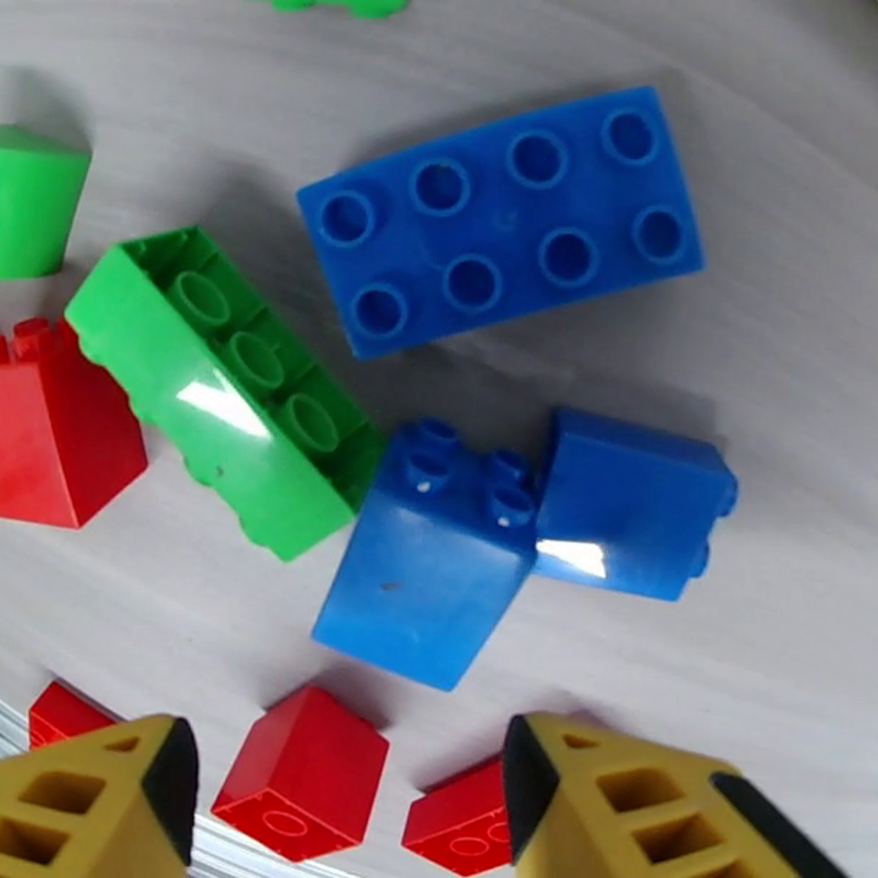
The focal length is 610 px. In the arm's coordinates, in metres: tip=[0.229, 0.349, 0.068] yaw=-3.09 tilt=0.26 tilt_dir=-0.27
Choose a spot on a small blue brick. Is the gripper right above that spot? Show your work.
Small blue brick: at (558, 205)
Where the gripper would land: (401, 653)
Error right in the picture ~ 0.022 m
Error up in the picture ~ 0.081 m
Picture right, in the arm's axes = (cos(yaw), sin(yaw)) = (cos(-3.09), sin(-3.09)) = (-0.999, -0.052)
Picture up, in the arm's axes = (-sin(yaw), cos(yaw)) = (0.052, -0.999)
Move = error right * picture right + error up * picture up = 0.022 * (-0.999, -0.052) + 0.081 * (0.052, -0.999) = (-0.018, -0.082) m
New position = tip + move = (0.229, 0.349) + (-0.018, -0.082) = (0.211, 0.267) m
Length of the move = sqrt((-0.018)**2 + (-0.082)**2) = 0.084 m
Lined up (within 0.02 m)? 0.084 >= 0.02, so no
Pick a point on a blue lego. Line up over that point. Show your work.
Blue lego: at (634, 498)
Where the gripper would land: (401, 653)
Error right in the picture ~ 0.042 m
Error up in the picture ~ 0.030 m
Picture right, in the arm's axes = (cos(yaw), sin(yaw)) = (cos(-3.09), sin(-3.09)) = (-0.999, -0.052)
Picture up, in the arm's axes = (-sin(yaw), cos(yaw)) = (0.052, -0.999)
Move = error right * picture right + error up * picture up = 0.042 * (-0.999, -0.052) + 0.030 * (0.052, -0.999) = (-0.040, -0.032) m
New position = tip + move = (0.229, 0.349) + (-0.040, -0.032) = (0.189, 0.317) m
Length of the move = sqrt((-0.040)**2 + (-0.032)**2) = 0.051 m
Lined up already (within 0.02 m)? 0.051 >= 0.02, so no
